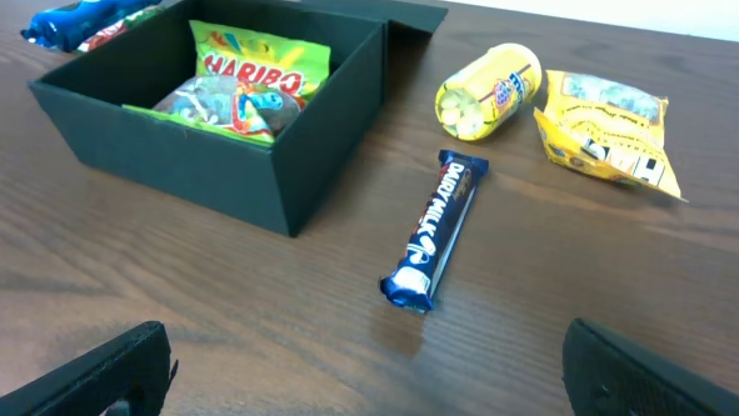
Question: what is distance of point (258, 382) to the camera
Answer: Roughly 8.5 inches.

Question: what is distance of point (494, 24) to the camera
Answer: Roughly 20.1 inches.

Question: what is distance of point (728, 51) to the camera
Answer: Roughly 18.2 inches.

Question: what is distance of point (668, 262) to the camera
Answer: Roughly 10.6 inches.

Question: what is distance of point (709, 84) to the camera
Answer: Roughly 16.3 inches.

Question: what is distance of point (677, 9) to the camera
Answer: Roughly 19.3 inches.

